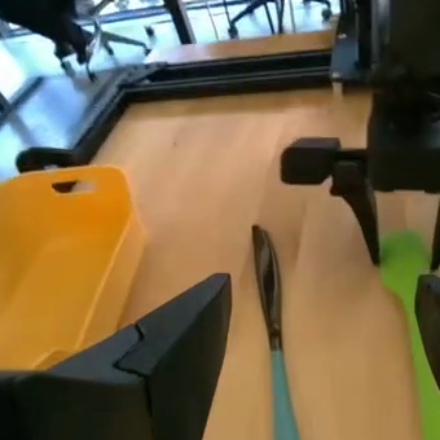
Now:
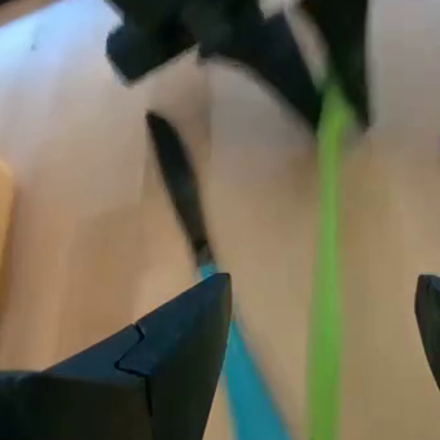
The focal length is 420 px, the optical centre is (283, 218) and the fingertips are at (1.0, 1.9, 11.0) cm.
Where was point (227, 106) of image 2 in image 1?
[315, 237]
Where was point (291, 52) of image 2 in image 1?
[369, 211]
